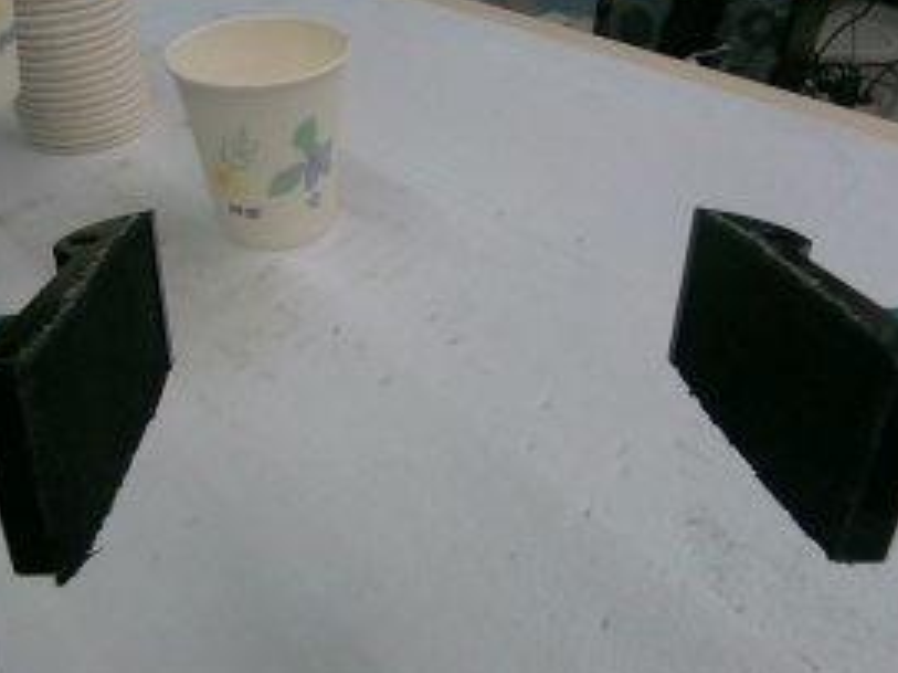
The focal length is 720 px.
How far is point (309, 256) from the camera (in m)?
0.311
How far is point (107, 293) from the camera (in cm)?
8.9
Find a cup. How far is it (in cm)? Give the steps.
Location: (253, 64)
Opposite edges: (258, 18), (258, 246)
Span in the image = 246 - 18 = 228 px
Actual span ≈ 9.9 cm
Distance = focal length * actual span / span in the image = 720 * 9.9 / 228 = 31.3 cm
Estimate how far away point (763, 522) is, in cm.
21.0
